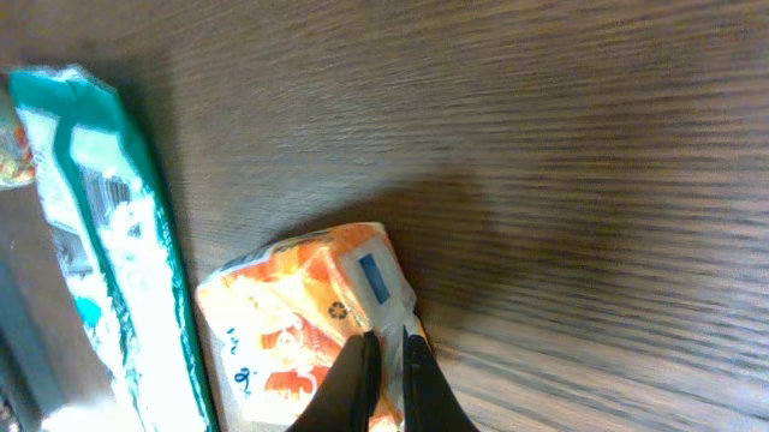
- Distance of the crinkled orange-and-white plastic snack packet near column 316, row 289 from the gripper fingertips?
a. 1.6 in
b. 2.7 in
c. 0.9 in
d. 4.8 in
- c
